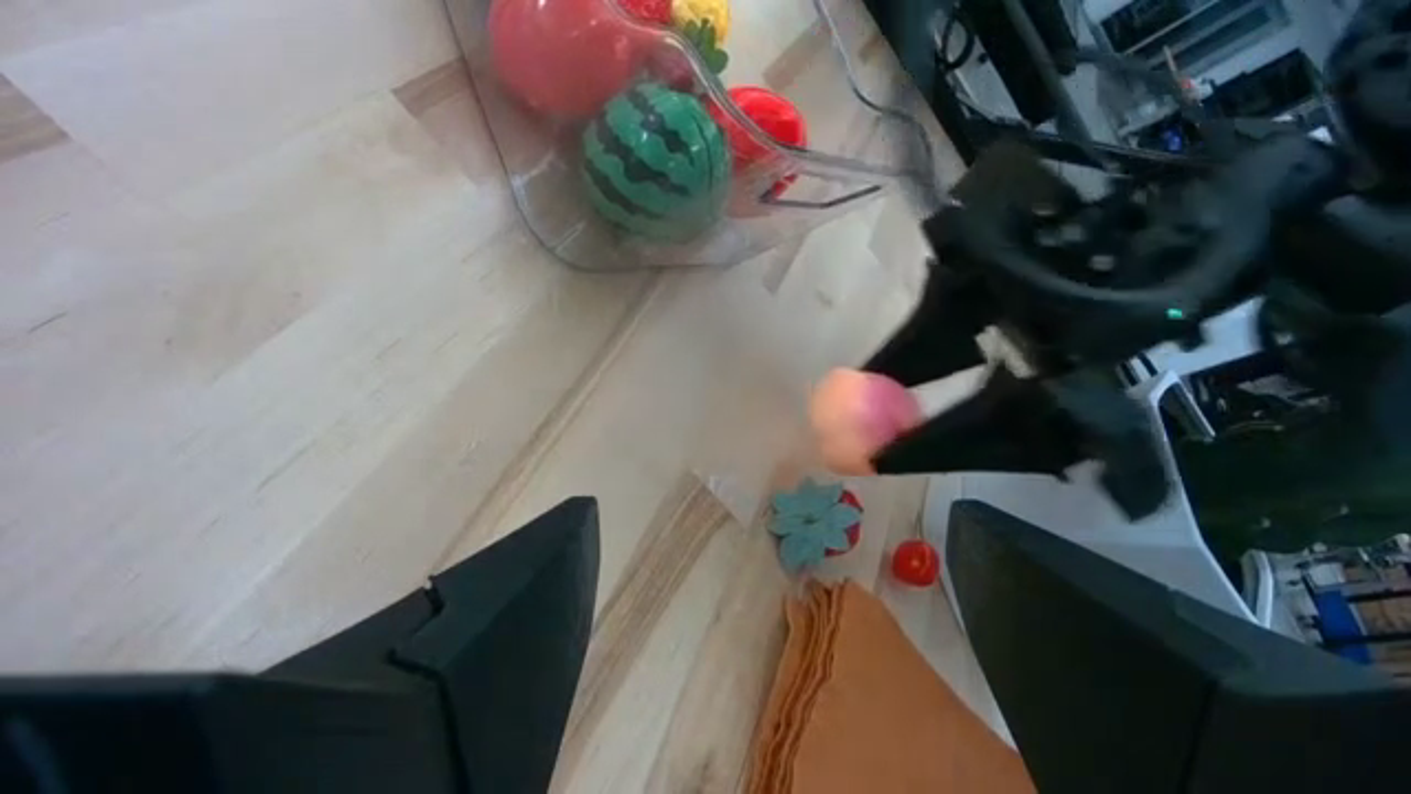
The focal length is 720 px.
Give your best guess for how wide the striped watermelon at (658, 151) is. Answer: 5 cm.
